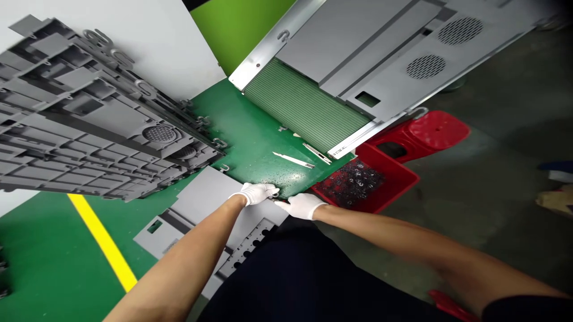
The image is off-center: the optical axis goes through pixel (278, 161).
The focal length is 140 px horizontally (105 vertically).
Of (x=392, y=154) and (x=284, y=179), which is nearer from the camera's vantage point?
(x=284, y=179)

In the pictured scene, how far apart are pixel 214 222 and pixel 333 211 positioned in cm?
27.5

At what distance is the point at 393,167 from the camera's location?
1.157 metres

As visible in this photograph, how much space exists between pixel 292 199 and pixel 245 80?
0.534m

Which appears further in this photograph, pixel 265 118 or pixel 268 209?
pixel 265 118

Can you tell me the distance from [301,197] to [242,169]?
26.3 cm

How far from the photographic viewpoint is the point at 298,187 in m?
0.510

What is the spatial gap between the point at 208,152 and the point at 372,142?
44.47 inches

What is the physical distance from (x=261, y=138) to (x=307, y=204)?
1.186ft

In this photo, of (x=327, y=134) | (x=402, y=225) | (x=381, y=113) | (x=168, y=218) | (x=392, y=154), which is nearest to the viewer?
(x=402, y=225)

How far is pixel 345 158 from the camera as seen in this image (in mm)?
516

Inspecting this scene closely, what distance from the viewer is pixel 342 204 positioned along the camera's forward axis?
122.6 centimetres

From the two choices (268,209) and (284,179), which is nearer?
(268,209)

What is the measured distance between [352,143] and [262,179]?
0.328m

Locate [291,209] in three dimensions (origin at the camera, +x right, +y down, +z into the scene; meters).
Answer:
(0.038, 0.184, 0.412)

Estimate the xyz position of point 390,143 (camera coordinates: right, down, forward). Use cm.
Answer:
(97.4, -20.8, 123.1)

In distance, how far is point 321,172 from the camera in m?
0.515

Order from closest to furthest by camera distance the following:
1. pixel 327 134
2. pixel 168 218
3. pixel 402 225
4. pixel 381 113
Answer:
1. pixel 402 225
2. pixel 381 113
3. pixel 327 134
4. pixel 168 218

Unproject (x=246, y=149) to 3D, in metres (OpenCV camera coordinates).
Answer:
(-0.125, -0.064, 0.565)

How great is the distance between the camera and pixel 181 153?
458 mm

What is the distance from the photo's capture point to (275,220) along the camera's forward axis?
0.444 metres

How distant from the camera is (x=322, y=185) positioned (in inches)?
50.05

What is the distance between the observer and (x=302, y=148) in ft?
1.759
